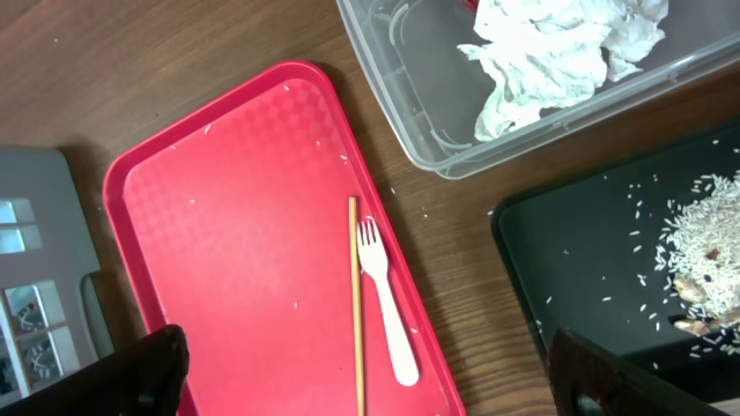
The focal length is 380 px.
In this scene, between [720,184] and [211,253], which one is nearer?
[720,184]

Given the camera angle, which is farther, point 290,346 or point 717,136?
point 290,346

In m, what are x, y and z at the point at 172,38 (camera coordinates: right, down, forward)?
(-0.219, -0.191, 0.421)

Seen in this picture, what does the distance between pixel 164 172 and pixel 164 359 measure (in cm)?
38.9

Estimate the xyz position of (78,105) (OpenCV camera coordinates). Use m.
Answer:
(-0.356, -0.125, 0.458)

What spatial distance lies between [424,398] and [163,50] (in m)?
0.46

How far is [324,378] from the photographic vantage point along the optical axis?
37.5 cm

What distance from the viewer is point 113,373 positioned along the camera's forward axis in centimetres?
6.8

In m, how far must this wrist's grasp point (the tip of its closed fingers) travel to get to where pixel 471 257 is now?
0.26

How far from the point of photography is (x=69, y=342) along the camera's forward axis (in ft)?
1.28

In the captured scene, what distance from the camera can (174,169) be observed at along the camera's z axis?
41.7 centimetres

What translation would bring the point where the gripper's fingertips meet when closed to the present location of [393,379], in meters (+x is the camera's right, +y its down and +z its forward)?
(0.026, 0.130, 0.262)

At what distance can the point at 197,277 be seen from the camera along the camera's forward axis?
0.41m

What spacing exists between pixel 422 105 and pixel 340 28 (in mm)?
116

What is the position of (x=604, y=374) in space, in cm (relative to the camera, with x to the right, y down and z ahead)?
(4.7, 3.3, 7.3)

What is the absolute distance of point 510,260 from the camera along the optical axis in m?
0.33

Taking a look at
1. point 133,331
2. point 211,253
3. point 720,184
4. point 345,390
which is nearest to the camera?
point 720,184

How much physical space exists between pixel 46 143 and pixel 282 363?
40.9cm

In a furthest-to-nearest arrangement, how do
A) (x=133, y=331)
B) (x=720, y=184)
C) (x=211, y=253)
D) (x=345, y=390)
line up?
(x=133, y=331) → (x=211, y=253) → (x=345, y=390) → (x=720, y=184)

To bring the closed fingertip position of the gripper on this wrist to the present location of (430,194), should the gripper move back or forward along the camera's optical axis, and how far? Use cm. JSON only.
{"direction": "forward", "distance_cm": 25.5}

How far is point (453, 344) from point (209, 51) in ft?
1.30

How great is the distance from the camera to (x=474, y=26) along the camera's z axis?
0.994 feet

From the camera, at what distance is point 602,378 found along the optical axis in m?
0.07

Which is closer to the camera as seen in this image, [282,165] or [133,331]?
[282,165]

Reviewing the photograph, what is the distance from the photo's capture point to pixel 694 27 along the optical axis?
0.29 m

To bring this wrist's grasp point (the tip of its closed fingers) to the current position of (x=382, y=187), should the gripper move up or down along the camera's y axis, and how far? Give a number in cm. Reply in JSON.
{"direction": "up", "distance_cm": 5.3}

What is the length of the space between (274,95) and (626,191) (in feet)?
1.10
